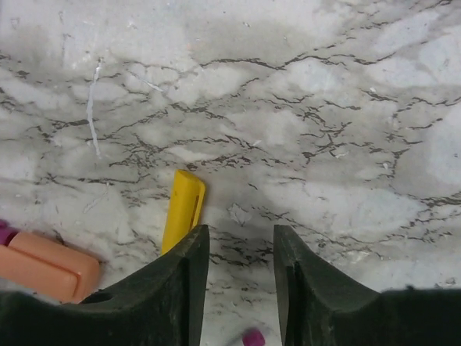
With the picture turned half a revolution, where would the orange-pink cap near (41, 266) lie relative to the gripper, left or right?
Answer:
Right
To move the orange-pink cap near (41, 266) onto the spot of the purple-ended pen near (252, 341) by the shortest path, which way does it go in the image, right or left?
Answer:
Right
Would it be wrong to deny that the yellow cap near (182, 210) is to the left of the purple-ended pen near (252, 341), from the camera's perspective?
Answer:
Yes
A graduated filter darkens the photo progressively toward its top edge. Which of the orange-pink cap near (41, 266) or the yellow cap near (182, 210) gets darkened more?
Answer:
The yellow cap
